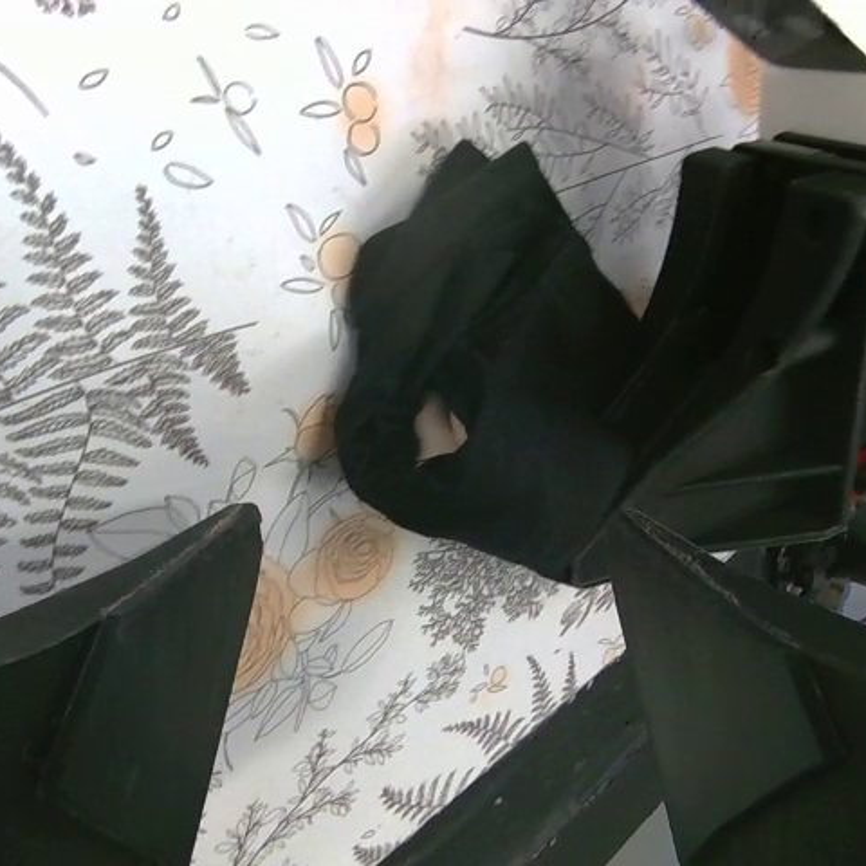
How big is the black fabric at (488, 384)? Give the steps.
Real size ≈ 10.7 cm
Edges: (472, 546), (513, 149)
Size in the image = √((513 - 472)² + (546 - 149)²) = 399 px
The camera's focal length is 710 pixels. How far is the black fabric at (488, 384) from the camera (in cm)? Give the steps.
Distance from the camera = focal length × real size / size in the image = 710 × 10.7 / 399 = 19.0 cm
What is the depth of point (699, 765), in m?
0.099
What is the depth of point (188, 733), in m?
0.110
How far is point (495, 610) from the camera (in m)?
0.248
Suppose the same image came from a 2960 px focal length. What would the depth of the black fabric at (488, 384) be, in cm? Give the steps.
Distance from the camera = focal length × real size / size in the image = 2960 × 10.7 / 399 = 79.4 cm
